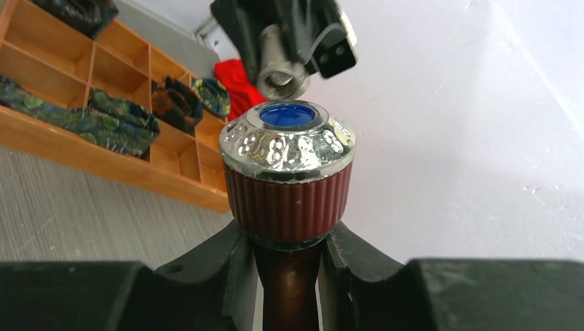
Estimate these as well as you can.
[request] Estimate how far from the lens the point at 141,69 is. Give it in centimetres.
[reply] 50.7 centimetres.
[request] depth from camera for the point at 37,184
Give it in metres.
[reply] 0.319 metres.
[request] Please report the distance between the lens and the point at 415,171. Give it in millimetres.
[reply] 679 millimetres.
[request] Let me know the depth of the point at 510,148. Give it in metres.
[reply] 0.613 metres.
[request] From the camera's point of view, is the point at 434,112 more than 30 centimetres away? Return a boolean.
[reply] True
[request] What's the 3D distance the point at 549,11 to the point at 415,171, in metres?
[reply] 0.383 metres.
